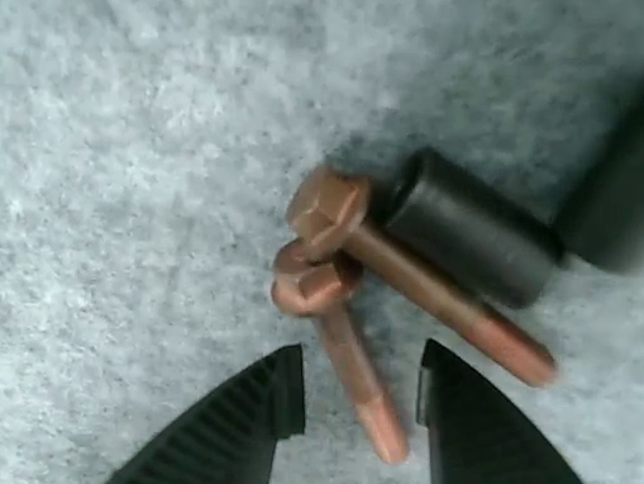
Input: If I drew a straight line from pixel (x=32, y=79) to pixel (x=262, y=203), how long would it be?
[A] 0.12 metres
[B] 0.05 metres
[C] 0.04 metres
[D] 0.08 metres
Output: B
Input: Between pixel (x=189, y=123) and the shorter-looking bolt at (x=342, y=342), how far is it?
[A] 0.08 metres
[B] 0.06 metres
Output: B
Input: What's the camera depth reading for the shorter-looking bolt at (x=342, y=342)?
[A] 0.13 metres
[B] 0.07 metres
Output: A
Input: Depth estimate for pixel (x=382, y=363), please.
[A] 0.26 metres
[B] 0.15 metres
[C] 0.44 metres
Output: B
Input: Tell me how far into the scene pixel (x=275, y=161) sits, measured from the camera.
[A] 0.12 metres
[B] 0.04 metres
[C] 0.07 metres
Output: A
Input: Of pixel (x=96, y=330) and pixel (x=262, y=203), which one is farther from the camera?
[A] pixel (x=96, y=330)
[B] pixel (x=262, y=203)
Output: A
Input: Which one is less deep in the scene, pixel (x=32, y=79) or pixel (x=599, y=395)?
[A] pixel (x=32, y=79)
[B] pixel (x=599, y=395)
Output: A
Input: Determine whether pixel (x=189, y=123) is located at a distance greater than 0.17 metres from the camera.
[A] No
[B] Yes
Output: A
